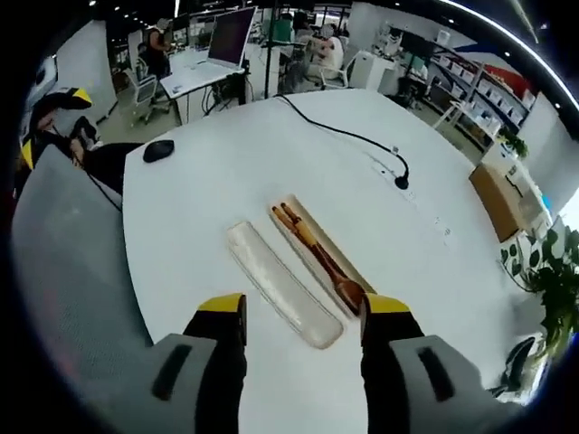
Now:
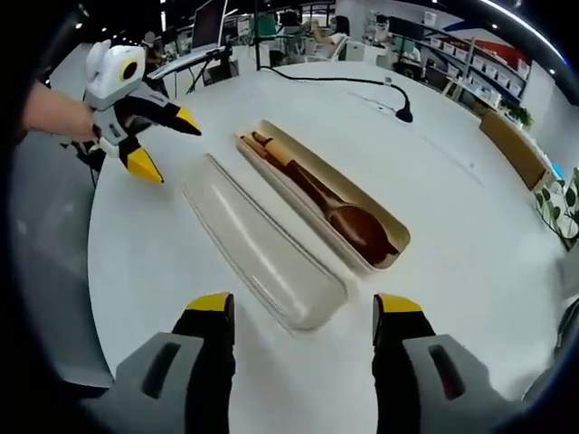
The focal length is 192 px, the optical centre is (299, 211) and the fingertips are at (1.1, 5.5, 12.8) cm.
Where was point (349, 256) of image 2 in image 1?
[346, 312]
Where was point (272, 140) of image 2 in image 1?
[300, 220]
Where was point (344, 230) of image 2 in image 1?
[345, 298]
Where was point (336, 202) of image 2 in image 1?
[342, 278]
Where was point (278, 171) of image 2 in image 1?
[303, 246]
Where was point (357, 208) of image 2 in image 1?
[355, 283]
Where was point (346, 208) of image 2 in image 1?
[348, 282]
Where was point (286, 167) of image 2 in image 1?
[311, 247]
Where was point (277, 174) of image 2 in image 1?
[301, 248]
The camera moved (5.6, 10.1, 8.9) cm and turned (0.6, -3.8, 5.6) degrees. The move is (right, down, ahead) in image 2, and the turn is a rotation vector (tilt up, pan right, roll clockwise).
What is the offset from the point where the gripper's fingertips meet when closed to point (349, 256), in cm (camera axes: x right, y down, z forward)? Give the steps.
Same point in image 1: (346, 312)
Lens distortion: too large to triangulate
Depth by eye ≈ 13.9 cm
Right of the camera ≈ 3.8 cm
Down from the camera ≈ 3.4 cm
From the fingertips = (right, down, depth) - fingertips = (3.8, 3.4, 13.9) - (1.1, 5.5, 12.8) = (2.7, -2.1, 1.1) cm
Would the fingertips close on that exact spot? no
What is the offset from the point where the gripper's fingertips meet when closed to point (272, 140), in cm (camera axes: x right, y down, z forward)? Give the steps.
Same point in image 1: (300, 220)
Lens distortion: small
Corrected for the turn = (300, 220) rotated by (-0.6, 3.8, -5.6) degrees = (314, 221)
Disparity in y = 221 - 140 = 81 px
Pixels from centre = 221 - 211 = 10 px
Depth = (focal length * move down - pixels from centre * move ahead) / disparity = (192 * 10.1 - 10 * 8.9) / 81 = (1939.2 - 89) / 81 = 1850.2 / 81 = 22.8 cm
Right of the camera ≈ -3.3 cm
Down from the camera ≈ -8.9 cm
From the fingertips = (right, down, depth) - fingertips = (-3.3, -8.9, 22.8) - (1.1, 5.5, 12.8) = (-4.4, -14.4, 10.0) cm
Would the fingertips close on that exact spot? no
